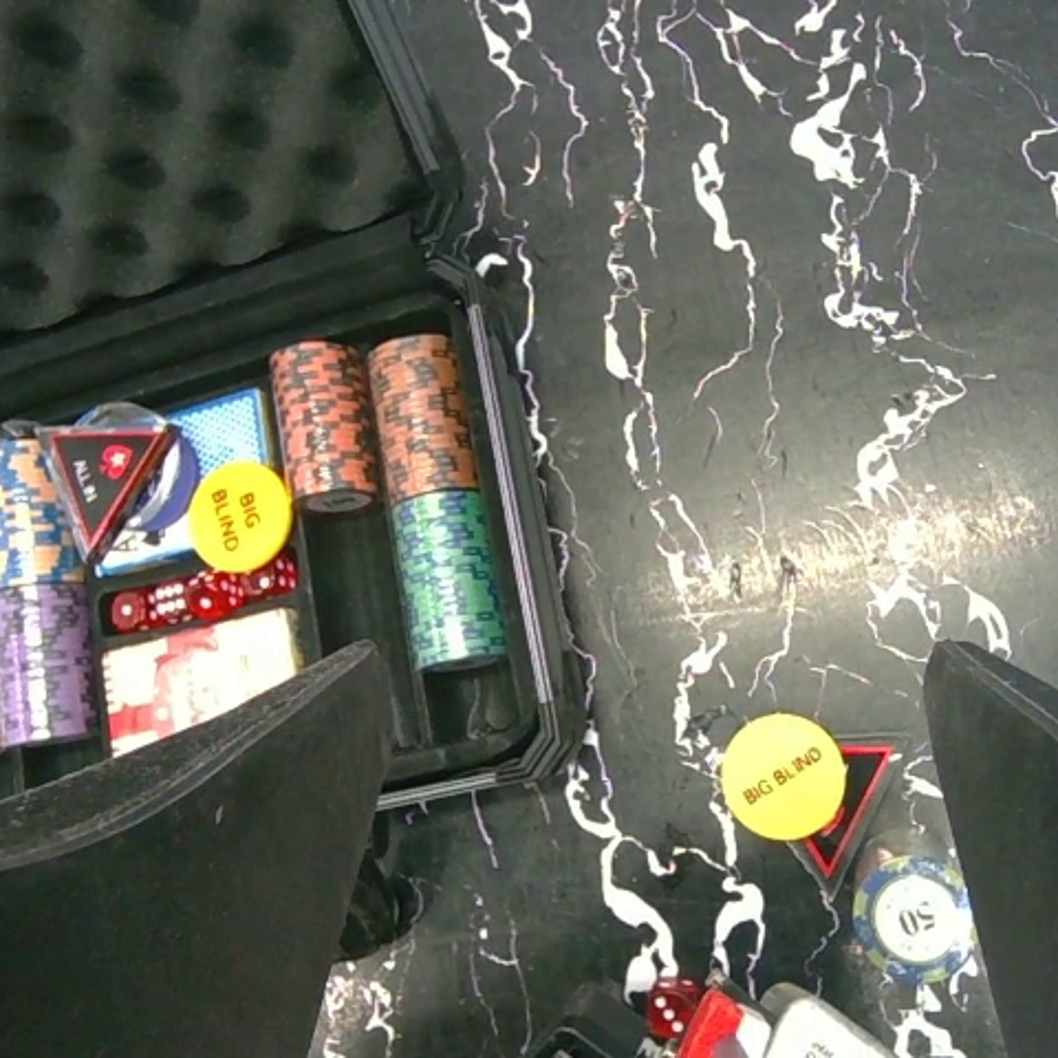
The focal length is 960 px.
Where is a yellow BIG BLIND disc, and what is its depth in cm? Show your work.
Position in the image: (783, 761)
Opposite edges: (719, 778), (845, 778)
Span in the image = 845 - 719 = 126 px
Actual span ~ 4.9 cm
Depth = focal length * actual span / span in the image = 960 * 4.9 / 126 = 37.3 cm
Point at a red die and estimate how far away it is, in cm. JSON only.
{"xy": [673, 997], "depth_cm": 36.6}
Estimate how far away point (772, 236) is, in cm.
42.1
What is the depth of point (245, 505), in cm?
41.3
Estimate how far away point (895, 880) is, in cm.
31.1
